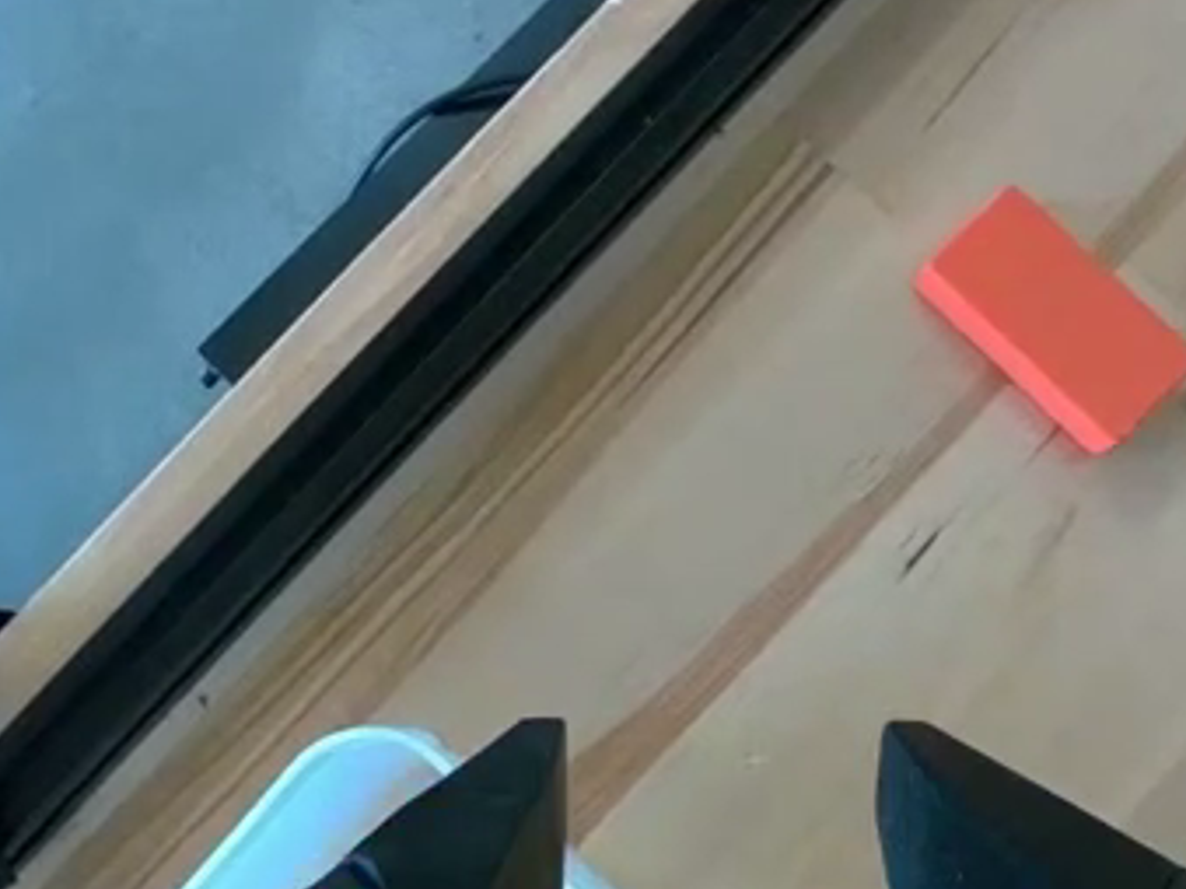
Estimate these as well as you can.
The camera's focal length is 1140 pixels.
1. To pick up the orange block near column 1016, row 285, how wide is it across?
Options: 0.055 meters | 0.018 meters | 0.011 meters | 0.032 meters
0.032 meters
2. Work out how far the orange block near column 1016, row 285 is from the camera's viewpoint.
Options: 0.545 meters | 0.262 meters | 0.182 meters | 0.378 meters
0.262 meters
3. Give me the longest visible dimension of the orange block near column 1016, row 285.
Options: 0.035 meters | 0.059 meters | 0.013 meters | 0.021 meters
0.059 meters
